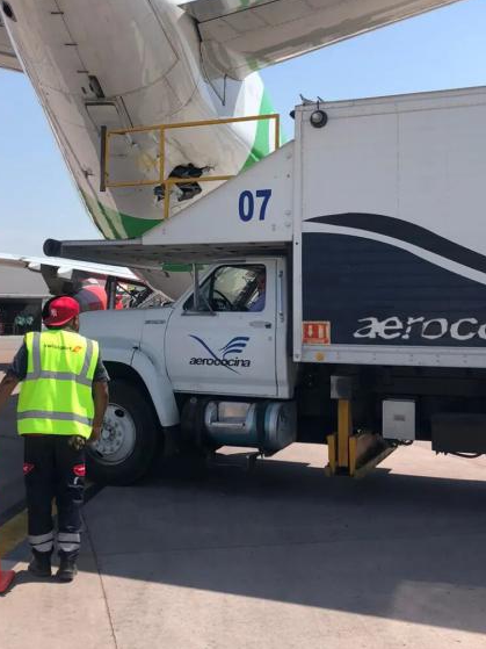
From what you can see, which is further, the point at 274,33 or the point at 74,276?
the point at 74,276

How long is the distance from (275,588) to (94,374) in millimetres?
1733

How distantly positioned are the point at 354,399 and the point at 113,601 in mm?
2970

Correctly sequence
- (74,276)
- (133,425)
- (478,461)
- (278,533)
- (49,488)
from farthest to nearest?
(74,276)
(478,461)
(133,425)
(278,533)
(49,488)

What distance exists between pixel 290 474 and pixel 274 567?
2926 millimetres

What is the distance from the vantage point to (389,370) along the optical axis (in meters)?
6.65

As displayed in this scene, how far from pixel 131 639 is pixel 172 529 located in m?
1.92

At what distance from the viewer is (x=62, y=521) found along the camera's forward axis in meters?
4.91

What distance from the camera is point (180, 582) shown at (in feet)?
15.8

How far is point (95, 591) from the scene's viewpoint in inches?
182

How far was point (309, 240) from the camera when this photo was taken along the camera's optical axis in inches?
252

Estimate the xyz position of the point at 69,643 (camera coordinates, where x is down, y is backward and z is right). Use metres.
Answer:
(1.58, -3.91, -0.87)

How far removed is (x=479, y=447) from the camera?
6.35m

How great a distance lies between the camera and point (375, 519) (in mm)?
6346

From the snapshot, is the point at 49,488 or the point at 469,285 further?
the point at 469,285

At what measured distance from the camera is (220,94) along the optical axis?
9424 millimetres

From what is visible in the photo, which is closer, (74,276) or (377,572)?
(377,572)

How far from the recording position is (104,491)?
7.04m

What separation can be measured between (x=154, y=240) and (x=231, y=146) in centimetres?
338

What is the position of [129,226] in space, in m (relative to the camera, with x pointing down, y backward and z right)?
(-1.27, -9.88, -1.48)

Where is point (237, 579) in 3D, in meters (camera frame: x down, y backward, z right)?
(1.57, -4.89, -0.04)

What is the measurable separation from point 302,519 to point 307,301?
69.0 inches

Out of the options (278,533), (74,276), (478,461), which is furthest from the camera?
(74,276)
